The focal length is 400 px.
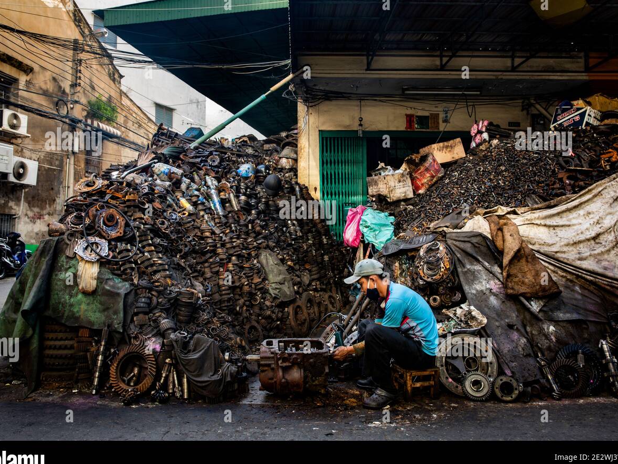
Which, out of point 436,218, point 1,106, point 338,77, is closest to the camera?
point 436,218

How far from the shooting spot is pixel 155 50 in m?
13.0

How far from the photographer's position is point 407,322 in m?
4.51

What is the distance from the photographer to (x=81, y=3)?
22.9 m

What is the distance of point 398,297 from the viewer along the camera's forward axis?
4.42 m

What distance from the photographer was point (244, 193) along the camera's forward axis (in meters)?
9.07

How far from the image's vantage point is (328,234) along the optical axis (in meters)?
9.60

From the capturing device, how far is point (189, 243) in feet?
23.9

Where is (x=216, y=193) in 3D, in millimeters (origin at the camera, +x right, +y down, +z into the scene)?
(-2009, -826, 8742)

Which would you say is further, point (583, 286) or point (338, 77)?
point (338, 77)

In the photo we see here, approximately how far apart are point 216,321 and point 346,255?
4.18 m

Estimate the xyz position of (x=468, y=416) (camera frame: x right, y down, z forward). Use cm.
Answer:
(167, 193, 421)

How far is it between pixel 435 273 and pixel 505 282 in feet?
3.02

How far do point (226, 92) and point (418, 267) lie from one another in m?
12.6

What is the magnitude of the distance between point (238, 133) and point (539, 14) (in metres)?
26.5

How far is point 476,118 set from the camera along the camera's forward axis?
1089 cm

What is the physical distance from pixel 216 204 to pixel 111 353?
162 inches

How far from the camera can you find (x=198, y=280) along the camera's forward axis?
6.90 m

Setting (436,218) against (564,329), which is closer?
(564,329)

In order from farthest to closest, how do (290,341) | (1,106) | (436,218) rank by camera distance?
1. (1,106)
2. (436,218)
3. (290,341)

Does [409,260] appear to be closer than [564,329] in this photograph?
No

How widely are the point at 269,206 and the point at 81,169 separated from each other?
15857 mm

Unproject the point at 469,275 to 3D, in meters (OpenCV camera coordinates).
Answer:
(2.25, 0.60, 5.67)
